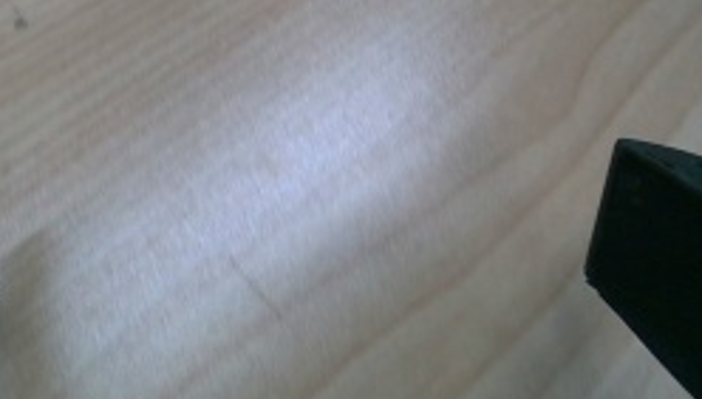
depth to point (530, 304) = 11.9 centimetres
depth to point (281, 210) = 11.6 centimetres
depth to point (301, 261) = 11.3 centimetres
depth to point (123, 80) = 11.8 centimetres
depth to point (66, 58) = 11.8 centimetres
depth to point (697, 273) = 8.1 centimetres
